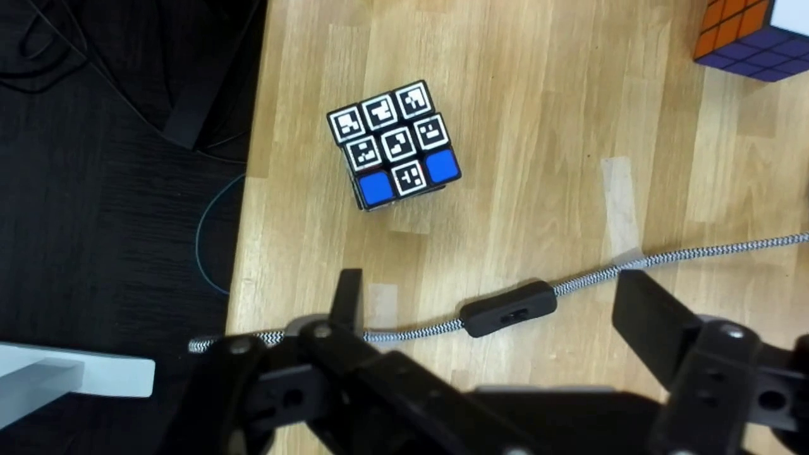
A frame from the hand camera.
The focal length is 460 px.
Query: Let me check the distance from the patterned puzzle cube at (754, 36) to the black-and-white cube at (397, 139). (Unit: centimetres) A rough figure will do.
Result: The estimated distance from the black-and-white cube at (397, 139) to the patterned puzzle cube at (754, 36) is 22 centimetres.
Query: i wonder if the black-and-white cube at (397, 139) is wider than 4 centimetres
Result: no
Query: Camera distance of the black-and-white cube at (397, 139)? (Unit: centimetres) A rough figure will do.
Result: By my estimate, the black-and-white cube at (397, 139) is 24 centimetres from the camera.
